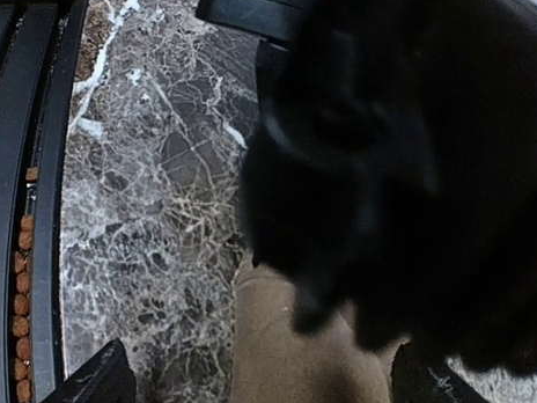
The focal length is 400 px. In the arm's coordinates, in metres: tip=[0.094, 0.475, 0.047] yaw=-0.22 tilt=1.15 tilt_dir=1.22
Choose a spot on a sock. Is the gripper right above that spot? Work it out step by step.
Sock: at (304, 365)
Where the gripper would land: (250, 374)
Gap right in the image: about 0.015 m
Gap up in the image: about 0.002 m
Image right, in the arm's axes = (cos(yaw), sin(yaw)) = (cos(-0.22), sin(-0.22)) = (0.976, -0.218)
Image up, in the arm's axes = (-sin(yaw), cos(yaw)) = (0.218, 0.976)
Move = gap right * image right + gap up * image up = 0.015 * (0.976, -0.218) + 0.002 * (0.218, 0.976) = (0.015, -0.001) m
New position = tip + move = (0.094, 0.475) + (0.015, -0.001) = (0.109, 0.474) m
Distance to move = sqrt(0.015^2 + (-0.001)^2) = 0.015 m
Lined up (within 0.02 m)? 0.015 < 0.02, so yes
